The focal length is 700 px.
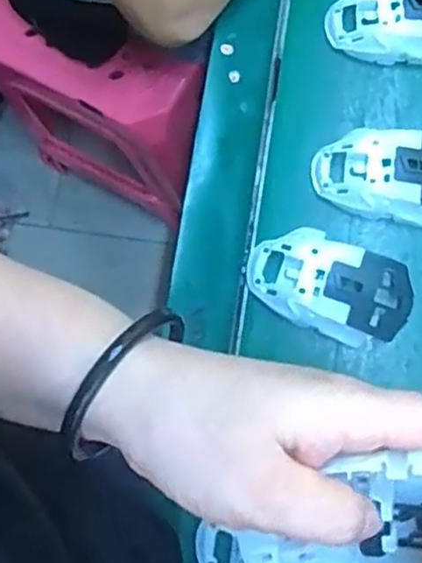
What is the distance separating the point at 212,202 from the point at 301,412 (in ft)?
1.00

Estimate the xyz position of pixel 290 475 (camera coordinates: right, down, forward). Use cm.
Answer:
(2.7, 6.3, 24.6)

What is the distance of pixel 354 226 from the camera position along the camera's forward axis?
1.694 feet

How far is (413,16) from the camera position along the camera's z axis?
1.598 ft

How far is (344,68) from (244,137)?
0.10 m

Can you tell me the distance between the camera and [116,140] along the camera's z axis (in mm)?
901

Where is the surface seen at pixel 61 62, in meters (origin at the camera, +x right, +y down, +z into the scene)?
(-0.186, -0.272, 0.866)

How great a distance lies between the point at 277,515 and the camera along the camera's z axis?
244 mm

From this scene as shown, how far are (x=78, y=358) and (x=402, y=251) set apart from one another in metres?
0.32

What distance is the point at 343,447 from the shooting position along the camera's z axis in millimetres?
258

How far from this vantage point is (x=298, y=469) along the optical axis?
0.25 metres

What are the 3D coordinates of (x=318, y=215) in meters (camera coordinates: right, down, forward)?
(0.080, -0.049, 0.519)

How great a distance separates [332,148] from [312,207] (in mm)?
46

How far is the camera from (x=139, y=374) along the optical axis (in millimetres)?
253

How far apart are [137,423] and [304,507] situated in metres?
0.06

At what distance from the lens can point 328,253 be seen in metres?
0.48

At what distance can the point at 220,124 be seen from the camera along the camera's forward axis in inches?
21.05
